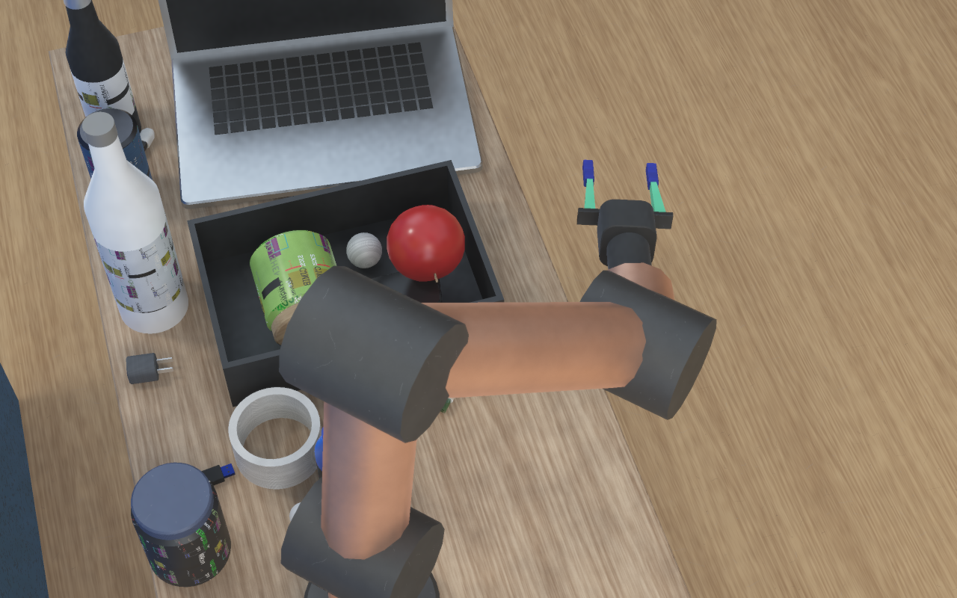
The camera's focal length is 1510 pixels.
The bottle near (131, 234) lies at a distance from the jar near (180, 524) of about 0.31 m.
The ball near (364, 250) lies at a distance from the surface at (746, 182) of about 1.26 m.
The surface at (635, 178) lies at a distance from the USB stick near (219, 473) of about 1.39 m.
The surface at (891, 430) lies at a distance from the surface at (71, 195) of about 1.49 m.
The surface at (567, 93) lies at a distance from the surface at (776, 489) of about 0.90 m.
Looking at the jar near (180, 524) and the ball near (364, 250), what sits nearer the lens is the jar.
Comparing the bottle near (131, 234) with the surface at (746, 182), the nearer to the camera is the bottle near (131, 234).
